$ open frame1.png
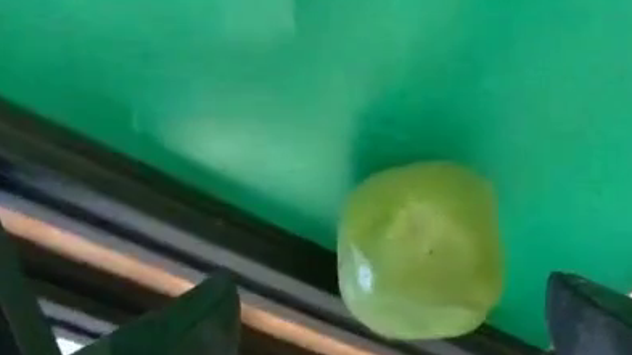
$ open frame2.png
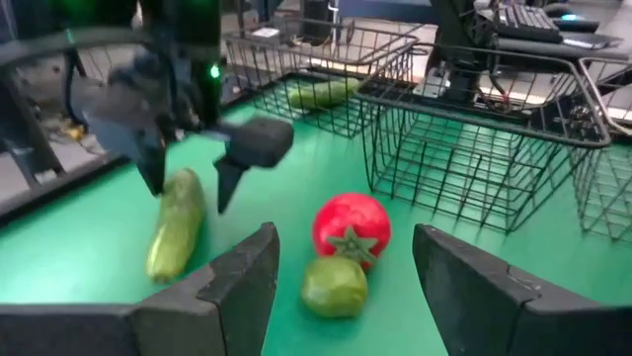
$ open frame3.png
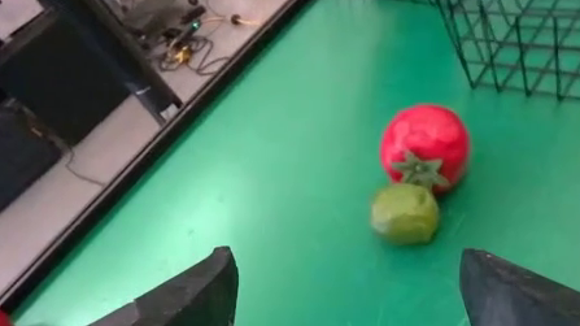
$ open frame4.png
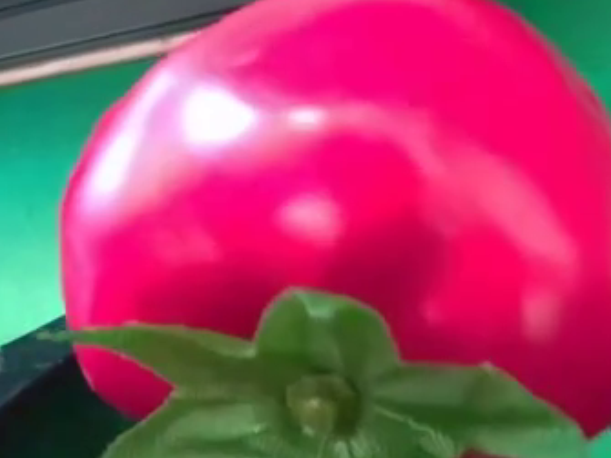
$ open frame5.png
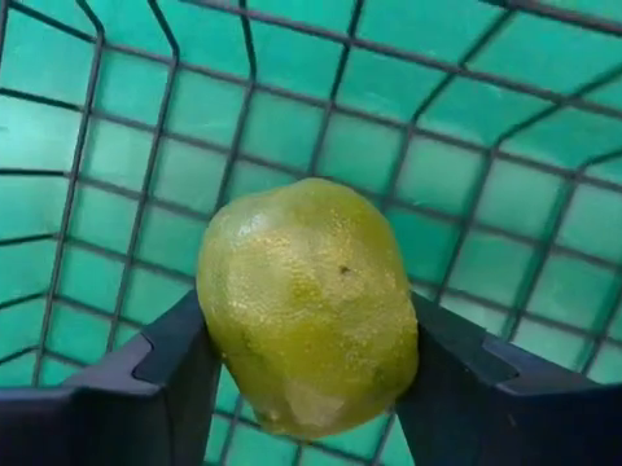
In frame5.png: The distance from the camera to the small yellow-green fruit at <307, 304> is 8 centimeters.
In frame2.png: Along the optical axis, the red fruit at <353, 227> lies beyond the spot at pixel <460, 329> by 18 centimeters.
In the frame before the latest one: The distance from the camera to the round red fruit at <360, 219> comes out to 6 centimeters.
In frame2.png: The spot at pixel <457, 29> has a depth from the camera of 48 centimeters.
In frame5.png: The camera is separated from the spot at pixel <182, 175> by 15 centimeters.
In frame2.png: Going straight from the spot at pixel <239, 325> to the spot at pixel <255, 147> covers 19 centimeters.
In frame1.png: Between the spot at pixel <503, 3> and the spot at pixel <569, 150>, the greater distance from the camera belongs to the spot at pixel <569, 150>.
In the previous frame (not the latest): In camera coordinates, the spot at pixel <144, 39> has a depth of 11 centimeters.
